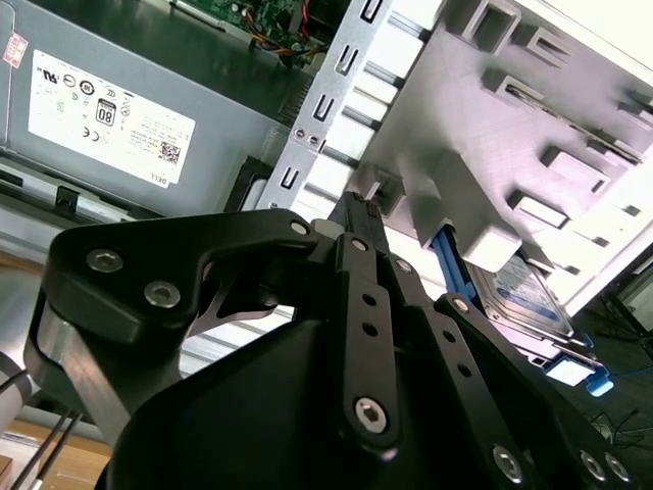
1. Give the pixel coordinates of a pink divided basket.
This photo doesn't show any pink divided basket.
2. Where in the image do you see a white sticker, and how far from the camera (in centimeters)?
(110, 116), 19.8 cm
